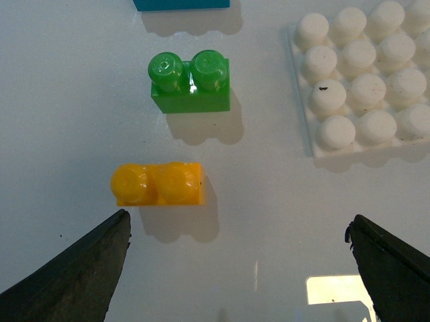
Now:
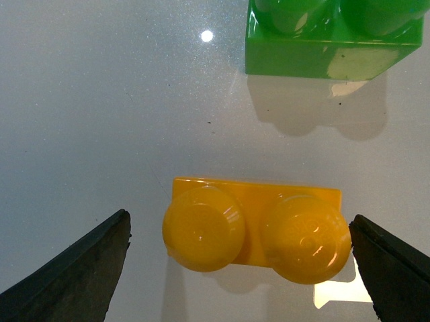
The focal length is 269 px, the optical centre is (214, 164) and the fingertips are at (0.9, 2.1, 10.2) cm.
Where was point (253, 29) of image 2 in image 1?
[153, 91]
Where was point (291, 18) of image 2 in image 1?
[168, 84]
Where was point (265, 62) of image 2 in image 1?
[167, 107]
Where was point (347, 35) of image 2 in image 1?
[197, 90]
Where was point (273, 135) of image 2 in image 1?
[183, 145]
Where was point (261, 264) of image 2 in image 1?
[163, 204]
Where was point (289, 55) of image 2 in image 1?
[177, 101]
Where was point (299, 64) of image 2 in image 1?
[186, 105]
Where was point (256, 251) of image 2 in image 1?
[160, 197]
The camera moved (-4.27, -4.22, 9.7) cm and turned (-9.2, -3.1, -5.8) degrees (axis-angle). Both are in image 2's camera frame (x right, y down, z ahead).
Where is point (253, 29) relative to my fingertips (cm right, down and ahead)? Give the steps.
In image 1: (153, 91)
Lens distortion: small
Corrected for the turn = (153, 91) rotated by (9.2, 3.1, 5.8) degrees = (175, 38)
Disparity in x = 175 - 253 = -78 px
Pixels from centre = 175 - 214 = -39 px
Depth = (focal length × move right - pixels from centre × move ahead) / disparity = (269 × (-4.27) - (-39) × 9.7) / (-78) = (-1148.63 - (-378.3)) / (-78) = -770.33 / (-78) = 9.9 cm
Right of the camera = (x - centre x) × depth / focal length = (253 - 214) × 9.9 / 269 = 1.4 cm
Down from the camera = (y - centre y) × depth / focal length = (29 - 164) × 9.9 / 269 = -5.0 cm
From the fingertips = (right, down, depth) - fingertips = (1.4, -5.0, 9.9) - (0.9, 2.1, 10.2) = (0.5, -7.1, -0.3) cm
If I closed now, would that point be between the fingertips? no
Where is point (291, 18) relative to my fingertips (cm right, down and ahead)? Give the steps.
In image 1: (168, 84)
Lens distortion: small
Corrected for the turn = (168, 84) rotated by (9.2, 3.1, 5.8) degrees = (191, 31)
Disparity in x = 191 - 291 = -100 px
Pixels from centre = 191 - 214 = -23 px
Depth = (focal length × move right - pixels from centre × move ahead) / disparity = (269 × (-4.27) - (-23) × 9.7) / (-100) = (-1148.63 - (-223.1)) / (-100) = -925.53 / (-100) = 9.3 cm
Right of the camera = (x - centre x) × depth / focal length = (291 - 214) × 9.3 / 269 = 2.7 cm
Down from the camera = (y - centre y) × depth / focal length = (18 - 164) × 9.3 / 269 = -5.0 cm
From the fingertips = (right, down, depth) - fingertips = (2.7, -5.0, 9.3) - (0.9, 2.1, 10.2) = (1.8, -7.1, -0.9) cm
If I closed now, would that point be between the fingertips? no
